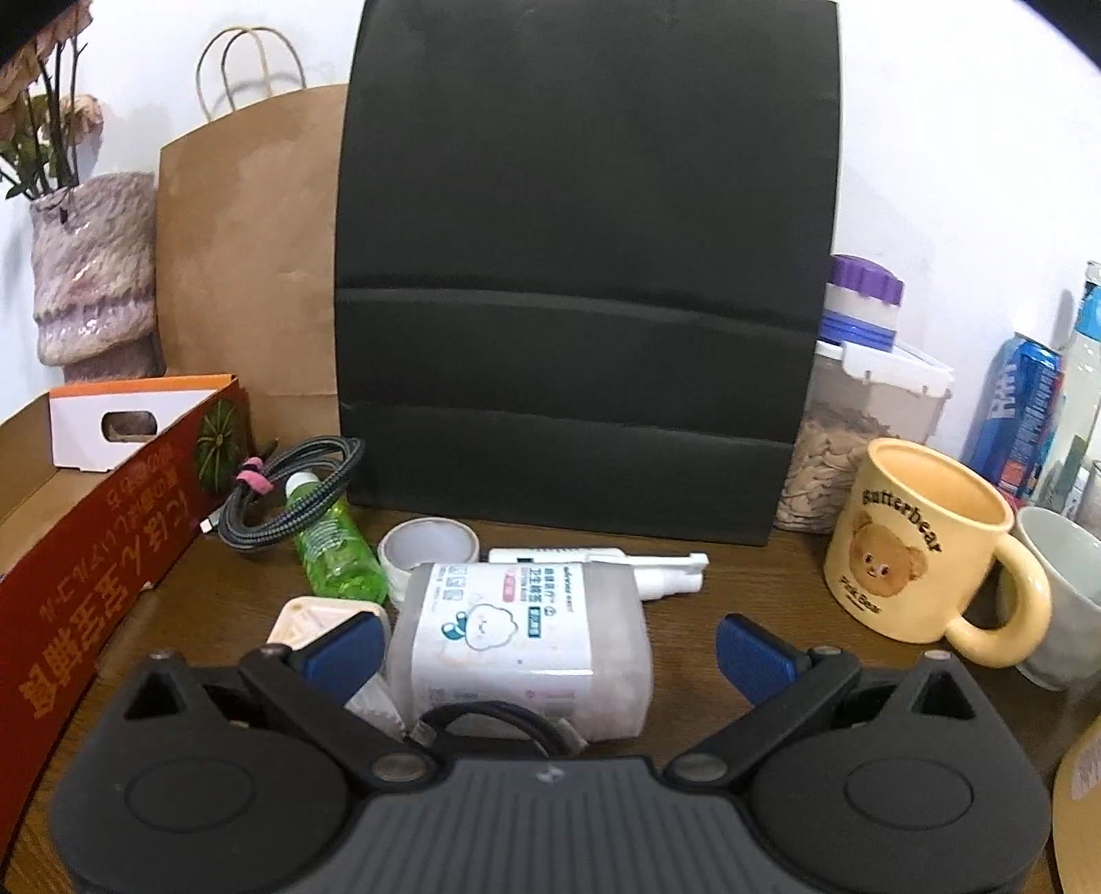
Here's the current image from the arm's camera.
Input: For the white printed label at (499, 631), the stationary target, which direction must the brown paper bag at (246, 206) be moved horizontally in the image?
Output: right
Input: To bring the brown paper bag at (246, 206) over to the white printed label, does the robot need to move it down or up in the image?
Output: down
Input: To reach the brown paper bag at (246, 206), does the tape roll need to go left or right, judging by the image?
Output: left
Input: Is the white printed label more than 0.03 m wide from edge to edge?
Output: Yes.
Input: Say whether the tape roll appears up or down from the brown paper bag at (246, 206) in the image.
Output: down
Input: Does moving the white printed label to where the brown paper bag at (246, 206) is mean moving it farther from the camera or closer to the camera?
Output: farther
Input: relative to the camera, is the white printed label farther or closer than the tape roll?
Output: closer
